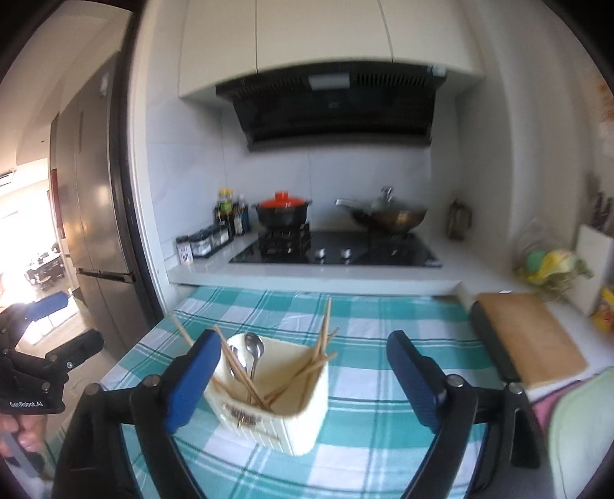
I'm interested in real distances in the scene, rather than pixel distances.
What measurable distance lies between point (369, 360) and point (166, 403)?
0.451 metres

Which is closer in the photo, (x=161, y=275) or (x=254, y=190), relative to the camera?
(x=161, y=275)

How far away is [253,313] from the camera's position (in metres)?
0.640

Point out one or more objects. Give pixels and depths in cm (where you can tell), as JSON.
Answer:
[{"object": "fridge", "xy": [91, 215]}, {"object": "cream utensil holder", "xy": [291, 415], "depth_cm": 22.4}, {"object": "wooden cutting board", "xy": [529, 334]}, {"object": "teal checked tablecloth", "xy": [383, 422], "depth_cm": 30.6}, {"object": "stove", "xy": [337, 251], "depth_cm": 87.8}, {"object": "wok", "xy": [387, 217], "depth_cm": 75.8}]

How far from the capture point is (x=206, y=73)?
0.669 meters

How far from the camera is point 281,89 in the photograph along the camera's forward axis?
0.767 m

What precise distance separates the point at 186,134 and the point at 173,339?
859 mm

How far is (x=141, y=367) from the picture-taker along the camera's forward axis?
1.393 ft

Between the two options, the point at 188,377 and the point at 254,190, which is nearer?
the point at 188,377

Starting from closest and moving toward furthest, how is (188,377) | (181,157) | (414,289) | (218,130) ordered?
1. (188,377)
2. (414,289)
3. (181,157)
4. (218,130)

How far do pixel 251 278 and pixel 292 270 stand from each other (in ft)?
0.443

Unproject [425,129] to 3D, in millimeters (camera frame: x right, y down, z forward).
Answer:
(552, -607, 825)

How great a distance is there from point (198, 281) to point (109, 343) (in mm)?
1195

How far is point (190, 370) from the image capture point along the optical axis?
88 mm

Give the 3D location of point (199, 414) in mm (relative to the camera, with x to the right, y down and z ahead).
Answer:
(-186, 268, 333)

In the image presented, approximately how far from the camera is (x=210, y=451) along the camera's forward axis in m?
0.264

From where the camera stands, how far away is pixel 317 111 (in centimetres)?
85.8

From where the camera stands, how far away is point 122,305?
0.922 metres
